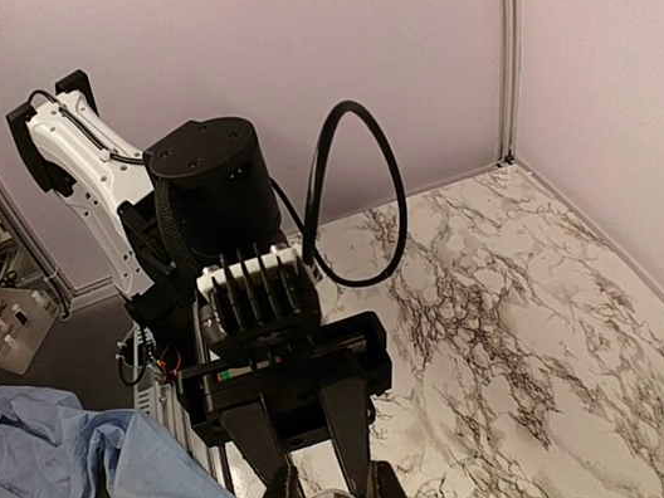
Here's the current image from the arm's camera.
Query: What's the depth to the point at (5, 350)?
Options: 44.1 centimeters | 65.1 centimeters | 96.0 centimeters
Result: 65.1 centimeters
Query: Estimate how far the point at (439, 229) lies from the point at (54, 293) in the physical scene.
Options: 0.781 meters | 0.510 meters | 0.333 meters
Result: 0.781 meters
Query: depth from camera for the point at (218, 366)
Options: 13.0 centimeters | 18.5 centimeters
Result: 18.5 centimeters
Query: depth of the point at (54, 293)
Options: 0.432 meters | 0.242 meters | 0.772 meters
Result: 0.772 meters
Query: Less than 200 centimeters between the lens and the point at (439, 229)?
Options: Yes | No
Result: Yes
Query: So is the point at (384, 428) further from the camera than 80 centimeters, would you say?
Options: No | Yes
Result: No
